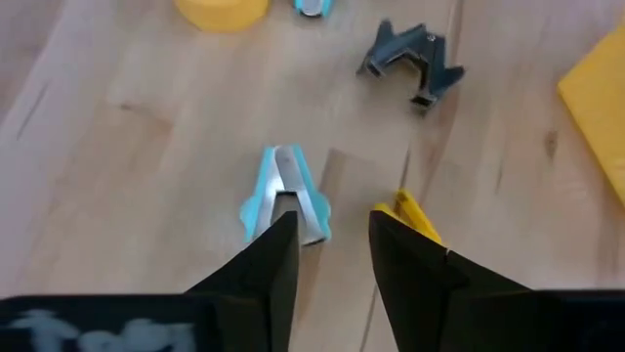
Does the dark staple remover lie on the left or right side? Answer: right
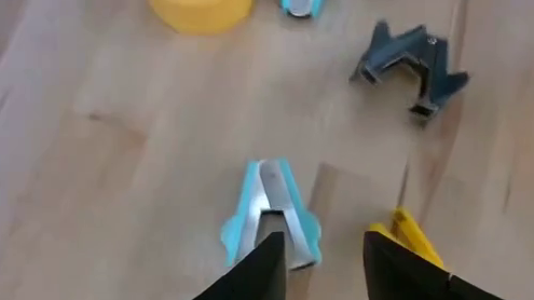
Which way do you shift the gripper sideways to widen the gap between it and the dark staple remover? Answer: left
